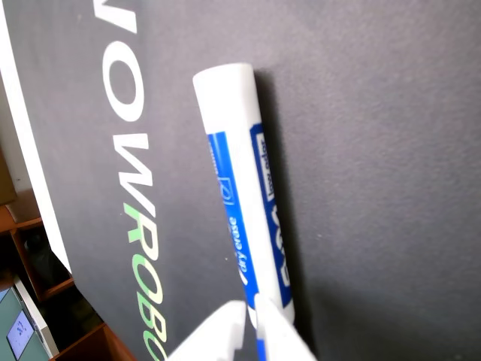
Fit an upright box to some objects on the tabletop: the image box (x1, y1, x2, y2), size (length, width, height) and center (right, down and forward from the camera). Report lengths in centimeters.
blue white dry-erase marker: [193, 63, 295, 326]; [8.7, 1.4, 1.7]; [0.6, 0.8, 8.9] cm

